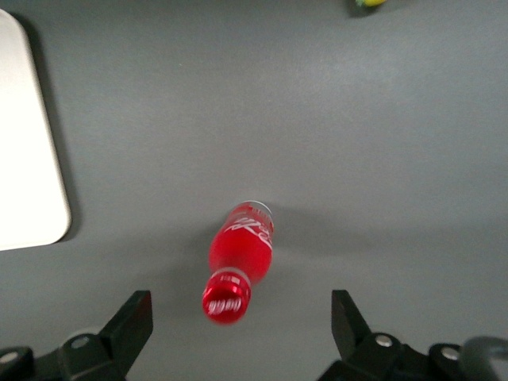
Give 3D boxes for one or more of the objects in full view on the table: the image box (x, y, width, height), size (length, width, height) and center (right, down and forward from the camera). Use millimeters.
1. red bottle: [202, 201, 72, 123]; [43, 33, 189]; [-7, 38, 253] mm

